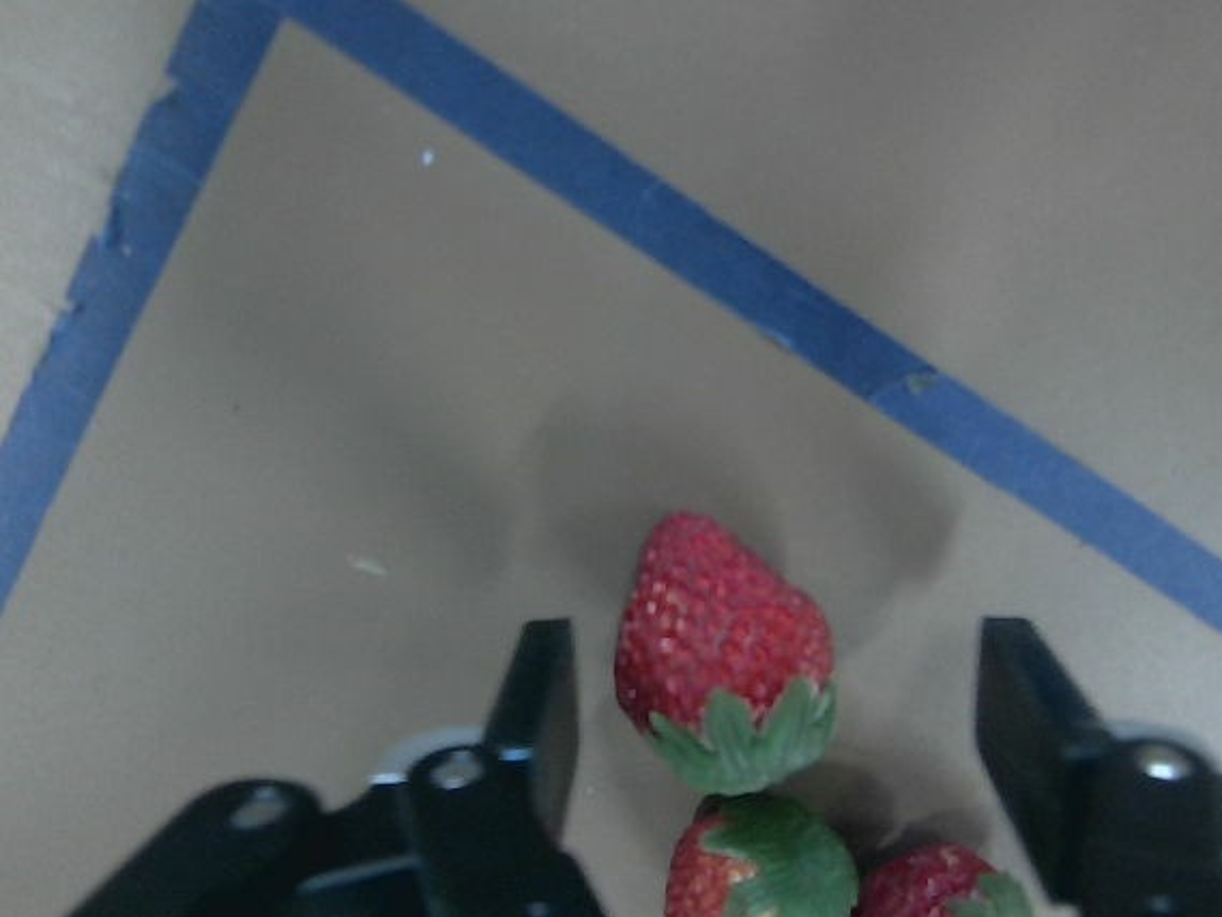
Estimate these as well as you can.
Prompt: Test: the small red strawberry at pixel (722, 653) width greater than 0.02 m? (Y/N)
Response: Y

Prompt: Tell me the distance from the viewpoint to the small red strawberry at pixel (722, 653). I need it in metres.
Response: 0.140

